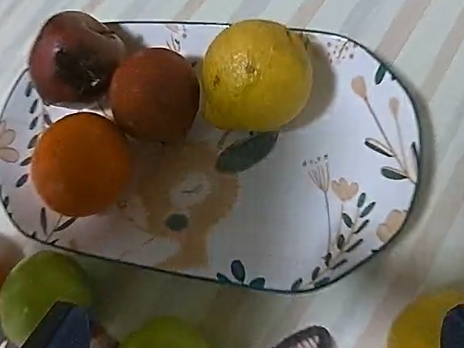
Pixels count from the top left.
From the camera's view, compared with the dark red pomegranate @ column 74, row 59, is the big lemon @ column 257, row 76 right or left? right
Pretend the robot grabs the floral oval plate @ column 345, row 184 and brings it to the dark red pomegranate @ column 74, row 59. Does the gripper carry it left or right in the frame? left
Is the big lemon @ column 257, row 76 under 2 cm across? no
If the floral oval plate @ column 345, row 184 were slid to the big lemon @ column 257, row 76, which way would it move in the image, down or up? up
